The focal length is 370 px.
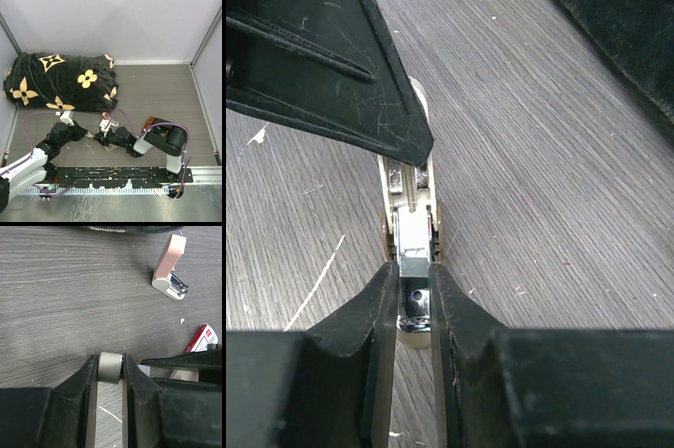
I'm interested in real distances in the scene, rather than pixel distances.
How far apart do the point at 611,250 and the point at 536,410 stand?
0.175 metres

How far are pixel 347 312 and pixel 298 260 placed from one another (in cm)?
11.0

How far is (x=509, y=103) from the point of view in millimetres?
236

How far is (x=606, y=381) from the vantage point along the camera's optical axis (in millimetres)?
33

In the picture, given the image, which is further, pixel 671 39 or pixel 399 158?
pixel 671 39

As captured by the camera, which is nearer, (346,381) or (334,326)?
(346,381)

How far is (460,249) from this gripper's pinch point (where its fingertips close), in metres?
0.046

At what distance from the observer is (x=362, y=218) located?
0.198 meters

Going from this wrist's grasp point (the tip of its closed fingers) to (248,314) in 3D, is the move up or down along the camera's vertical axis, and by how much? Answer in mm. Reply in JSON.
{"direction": "down", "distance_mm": 26}

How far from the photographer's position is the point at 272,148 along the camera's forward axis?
22.2 centimetres

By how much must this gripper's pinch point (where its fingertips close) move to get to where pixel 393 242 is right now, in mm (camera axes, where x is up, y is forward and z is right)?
(11, 16, -11)

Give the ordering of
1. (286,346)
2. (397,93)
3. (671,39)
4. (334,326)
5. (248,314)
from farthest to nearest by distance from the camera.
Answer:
1. (671,39)
2. (248,314)
3. (397,93)
4. (334,326)
5. (286,346)

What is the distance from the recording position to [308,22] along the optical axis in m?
0.108

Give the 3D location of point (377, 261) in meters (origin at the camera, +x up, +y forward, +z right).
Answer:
(-0.019, 0.187, -0.037)

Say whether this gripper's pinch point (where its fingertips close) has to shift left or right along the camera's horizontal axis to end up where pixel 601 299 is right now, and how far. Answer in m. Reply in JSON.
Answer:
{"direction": "right", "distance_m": 0.086}

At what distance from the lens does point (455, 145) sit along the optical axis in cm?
22.1

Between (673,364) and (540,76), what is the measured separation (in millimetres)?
241

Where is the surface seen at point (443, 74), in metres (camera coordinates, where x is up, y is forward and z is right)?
(0.101, 0.249, -0.004)

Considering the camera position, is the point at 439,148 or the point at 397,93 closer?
the point at 397,93

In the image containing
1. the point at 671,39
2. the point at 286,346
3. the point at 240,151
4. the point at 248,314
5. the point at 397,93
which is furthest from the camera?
the point at 240,151

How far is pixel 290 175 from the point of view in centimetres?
21.2

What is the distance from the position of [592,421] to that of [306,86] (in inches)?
4.72

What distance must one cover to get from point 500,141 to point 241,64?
0.149 m

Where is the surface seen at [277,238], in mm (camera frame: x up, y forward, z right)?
(-8, 193, -95)

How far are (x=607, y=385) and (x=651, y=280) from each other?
0.172 m

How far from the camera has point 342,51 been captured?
0.377ft

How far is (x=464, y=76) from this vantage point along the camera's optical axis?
0.247 metres
